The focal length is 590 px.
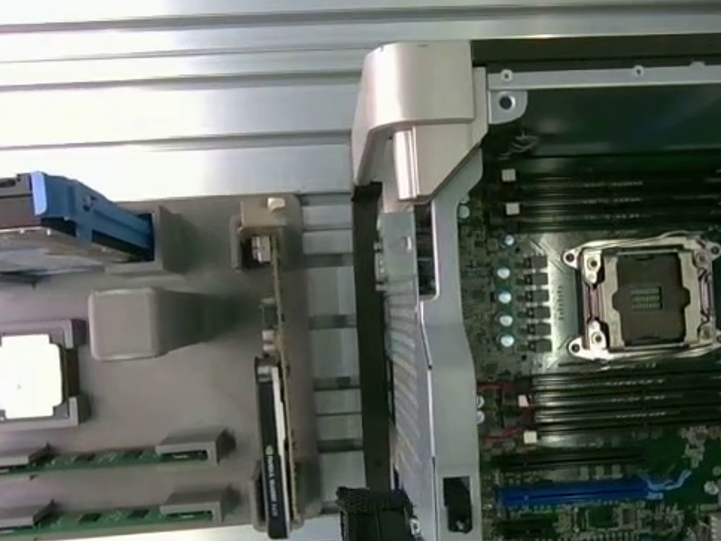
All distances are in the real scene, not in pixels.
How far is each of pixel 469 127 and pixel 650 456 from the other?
10.37 inches

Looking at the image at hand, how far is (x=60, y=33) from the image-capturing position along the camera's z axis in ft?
1.251

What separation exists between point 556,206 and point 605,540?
0.209 meters

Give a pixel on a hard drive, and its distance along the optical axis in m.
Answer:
[3, 218], 0.219 m

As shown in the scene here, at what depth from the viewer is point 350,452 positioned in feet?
1.227

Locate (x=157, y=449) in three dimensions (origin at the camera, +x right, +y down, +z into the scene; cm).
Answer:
(-12.1, 10.6, 34.1)

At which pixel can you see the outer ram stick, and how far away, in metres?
(102, 514), 0.348 metres

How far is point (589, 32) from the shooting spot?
0.400 meters

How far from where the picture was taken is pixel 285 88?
0.387 metres

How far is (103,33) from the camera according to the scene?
383mm

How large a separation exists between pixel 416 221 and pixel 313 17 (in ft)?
0.740

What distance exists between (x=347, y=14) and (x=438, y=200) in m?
0.220

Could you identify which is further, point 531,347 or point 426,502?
point 531,347

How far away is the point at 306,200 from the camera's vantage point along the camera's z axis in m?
0.384

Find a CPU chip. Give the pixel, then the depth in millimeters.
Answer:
[30, 374], 345 millimeters

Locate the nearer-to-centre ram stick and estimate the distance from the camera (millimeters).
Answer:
(102,458), 345 millimeters

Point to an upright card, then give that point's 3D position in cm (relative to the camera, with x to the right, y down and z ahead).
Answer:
(271, 419), at (-4.5, 7.5, 29.3)

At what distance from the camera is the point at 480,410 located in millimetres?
354

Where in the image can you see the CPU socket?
[645,297]

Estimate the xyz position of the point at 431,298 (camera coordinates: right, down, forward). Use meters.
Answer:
(0.027, 0.011, 0.227)

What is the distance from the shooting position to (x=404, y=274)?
0.828 ft

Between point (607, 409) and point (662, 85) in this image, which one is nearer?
point (662, 85)
